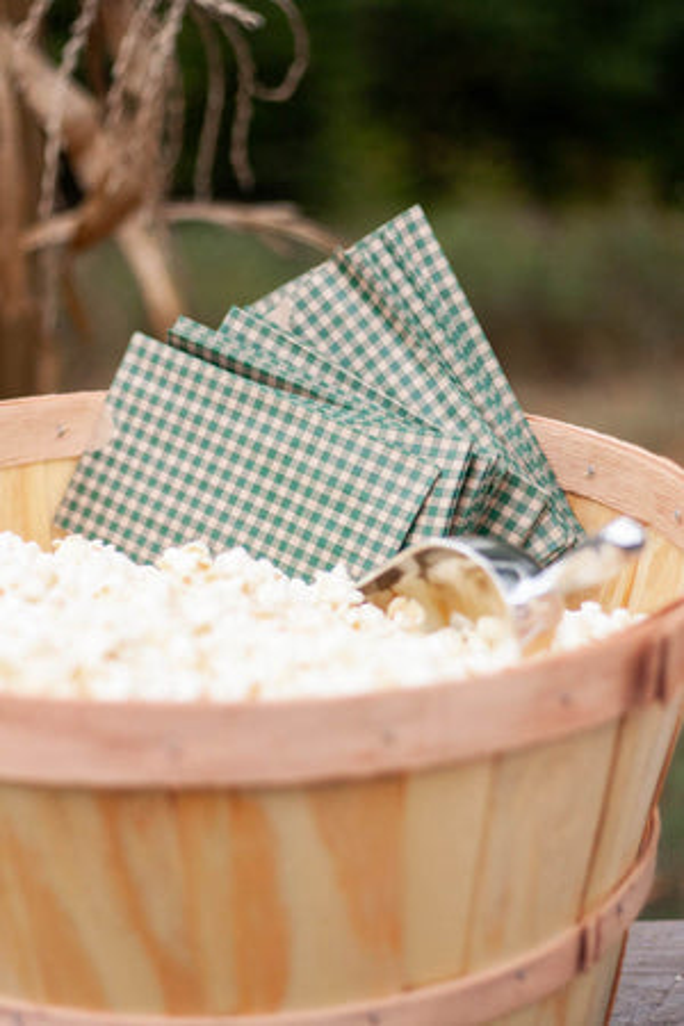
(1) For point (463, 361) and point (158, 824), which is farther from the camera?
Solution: Point (463, 361)
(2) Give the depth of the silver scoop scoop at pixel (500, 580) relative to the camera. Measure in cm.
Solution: 108.6 cm
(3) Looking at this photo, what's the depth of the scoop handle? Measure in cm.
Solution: 102.7 cm
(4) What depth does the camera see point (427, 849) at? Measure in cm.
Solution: 97.1 cm
